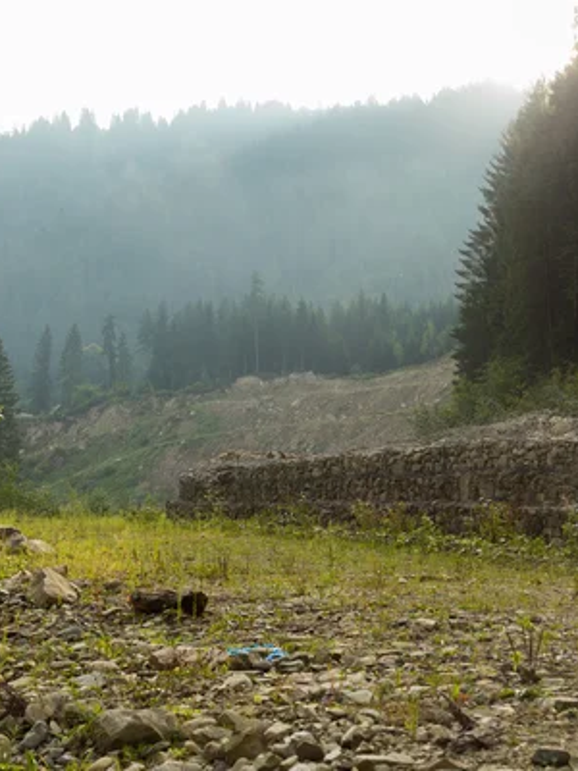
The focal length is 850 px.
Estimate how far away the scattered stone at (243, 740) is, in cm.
359.2
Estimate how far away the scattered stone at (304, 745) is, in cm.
348.0
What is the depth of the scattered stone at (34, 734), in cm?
406.2
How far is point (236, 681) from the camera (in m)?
4.543
